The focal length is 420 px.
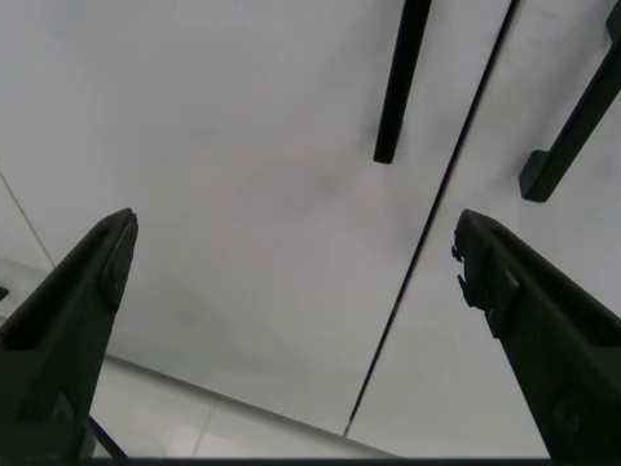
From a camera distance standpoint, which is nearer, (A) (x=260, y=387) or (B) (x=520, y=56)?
(B) (x=520, y=56)

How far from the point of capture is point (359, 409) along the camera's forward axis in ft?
1.587

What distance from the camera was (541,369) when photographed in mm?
91

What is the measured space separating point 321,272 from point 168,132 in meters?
0.161

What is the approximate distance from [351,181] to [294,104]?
2.47 inches

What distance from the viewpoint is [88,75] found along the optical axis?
26.8cm

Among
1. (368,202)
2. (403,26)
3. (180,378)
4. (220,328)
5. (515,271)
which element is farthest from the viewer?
(180,378)

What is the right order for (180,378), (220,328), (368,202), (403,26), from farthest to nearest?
(180,378)
(220,328)
(368,202)
(403,26)

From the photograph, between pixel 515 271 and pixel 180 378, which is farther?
pixel 180 378

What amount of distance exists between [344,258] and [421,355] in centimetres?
12.3

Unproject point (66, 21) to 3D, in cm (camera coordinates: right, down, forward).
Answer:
(-14.8, -12.9, 24.3)

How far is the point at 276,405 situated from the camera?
0.564 metres

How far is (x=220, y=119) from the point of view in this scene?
0.881 feet

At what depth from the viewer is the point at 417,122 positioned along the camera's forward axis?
23.7 cm

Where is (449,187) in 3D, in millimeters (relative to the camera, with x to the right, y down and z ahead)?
(81, -27, 258)

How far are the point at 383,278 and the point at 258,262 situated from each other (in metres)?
0.107

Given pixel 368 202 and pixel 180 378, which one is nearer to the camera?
pixel 368 202

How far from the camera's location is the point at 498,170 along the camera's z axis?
0.797 ft

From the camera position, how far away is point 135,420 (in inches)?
23.70

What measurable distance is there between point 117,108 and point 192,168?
0.066 metres

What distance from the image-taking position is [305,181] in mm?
287

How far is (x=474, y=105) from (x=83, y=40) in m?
0.233

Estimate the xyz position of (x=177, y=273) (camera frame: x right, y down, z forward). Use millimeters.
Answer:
(-134, 41, 414)
